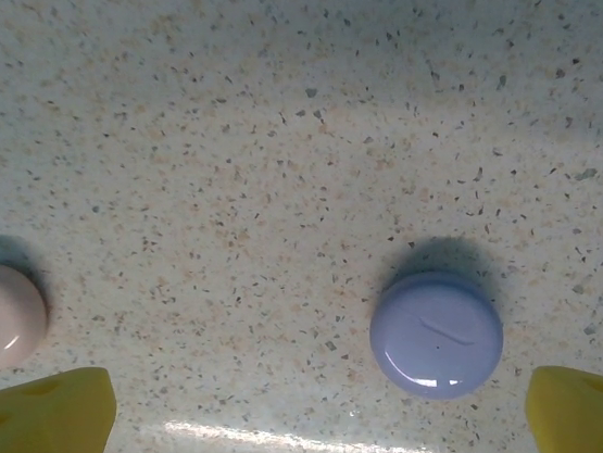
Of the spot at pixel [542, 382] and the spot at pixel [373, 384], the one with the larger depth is the spot at pixel [373, 384].
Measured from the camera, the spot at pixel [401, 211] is 17 cm away.
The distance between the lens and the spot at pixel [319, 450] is 19 cm.
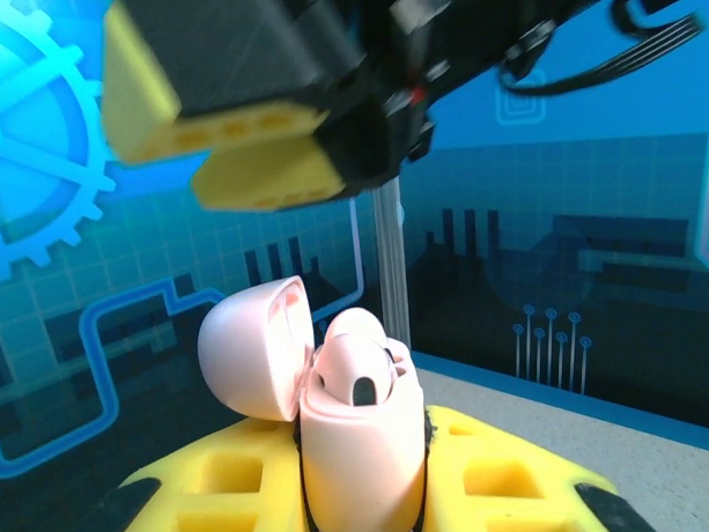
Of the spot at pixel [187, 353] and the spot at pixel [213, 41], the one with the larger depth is the spot at pixel [187, 353].
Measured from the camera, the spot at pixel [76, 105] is 49 cm away.
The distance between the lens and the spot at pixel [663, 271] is 62 cm.
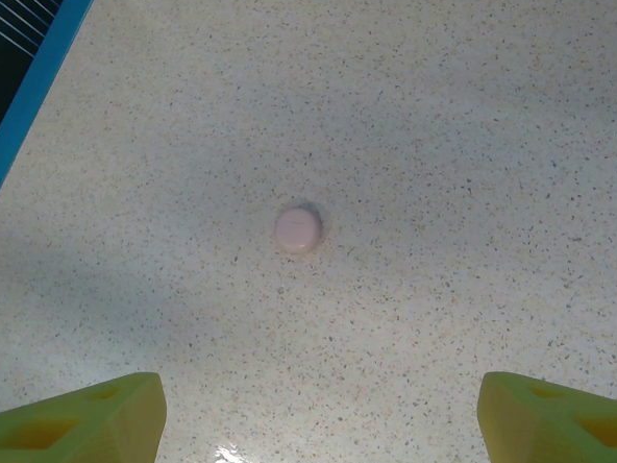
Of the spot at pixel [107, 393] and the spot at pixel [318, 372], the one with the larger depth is the spot at pixel [318, 372].
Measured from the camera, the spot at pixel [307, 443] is 38 cm away.
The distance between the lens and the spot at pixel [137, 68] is 57 cm.
